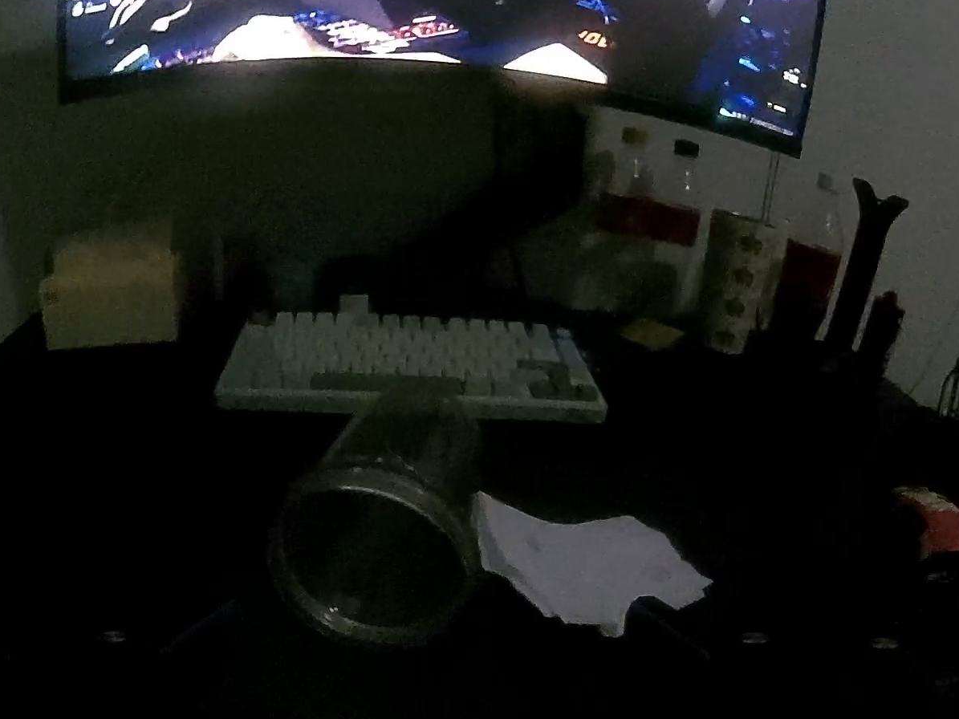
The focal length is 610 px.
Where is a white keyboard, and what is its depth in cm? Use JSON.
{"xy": [300, 361], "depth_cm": 47.7}
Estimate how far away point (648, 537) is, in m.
0.367
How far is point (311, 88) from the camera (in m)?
0.590
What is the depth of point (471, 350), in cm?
51.0
